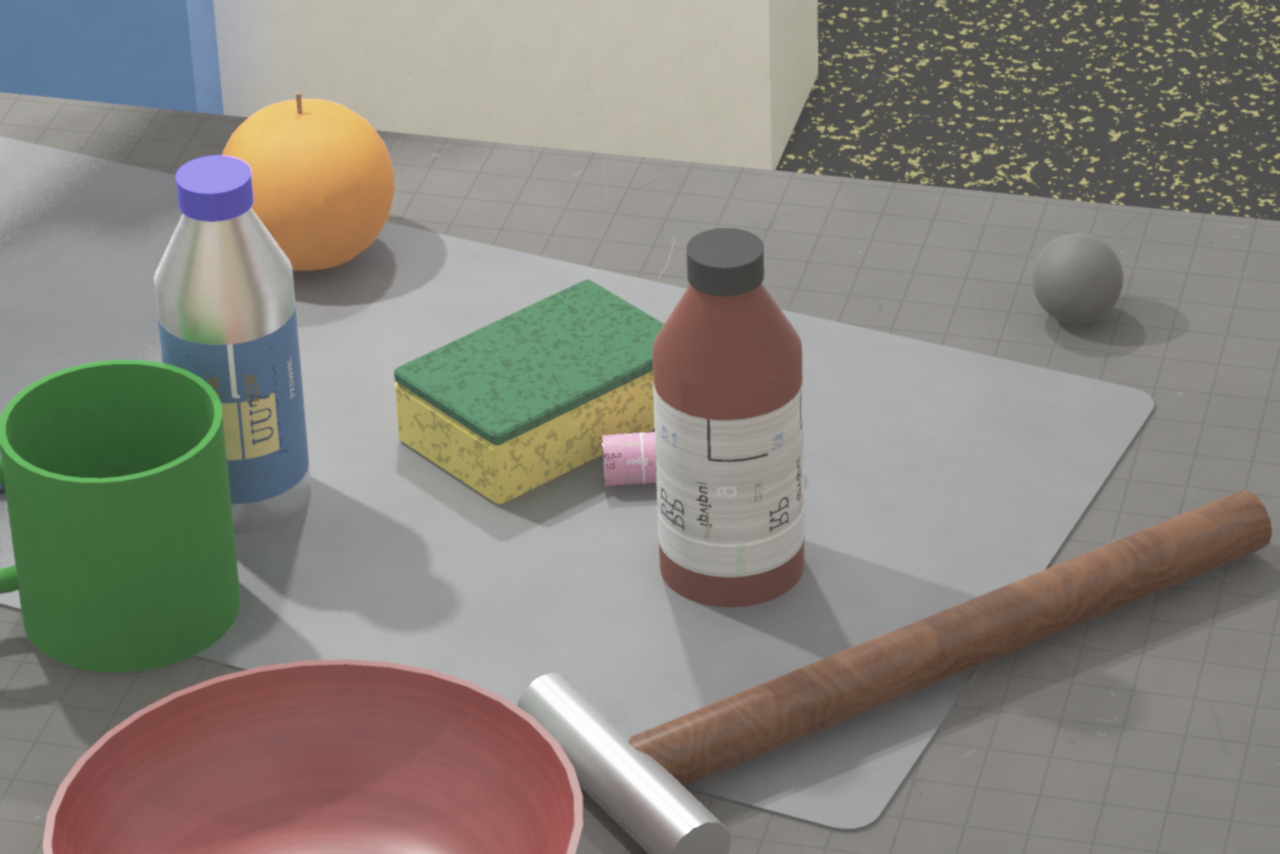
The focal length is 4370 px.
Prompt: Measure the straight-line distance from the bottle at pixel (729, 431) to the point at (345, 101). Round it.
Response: 6 ft

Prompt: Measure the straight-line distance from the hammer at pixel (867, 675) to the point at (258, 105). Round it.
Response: 6 ft

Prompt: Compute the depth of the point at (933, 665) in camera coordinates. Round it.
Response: 6 ft

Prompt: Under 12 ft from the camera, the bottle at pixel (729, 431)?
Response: Yes

